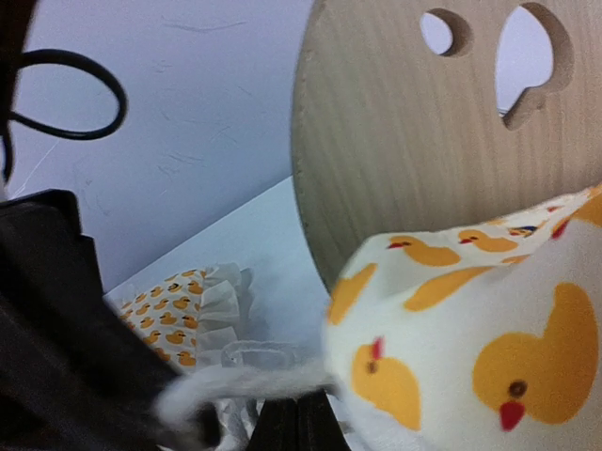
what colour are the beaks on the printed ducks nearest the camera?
The beaks are red.
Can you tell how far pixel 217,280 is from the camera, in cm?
31.4
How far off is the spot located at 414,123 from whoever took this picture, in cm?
9.0
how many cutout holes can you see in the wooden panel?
Two cutout holes are visible in the wooden panel.
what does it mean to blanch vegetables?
Boil briefly, then chill in ice water.
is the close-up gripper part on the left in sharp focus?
No, it's blurry.
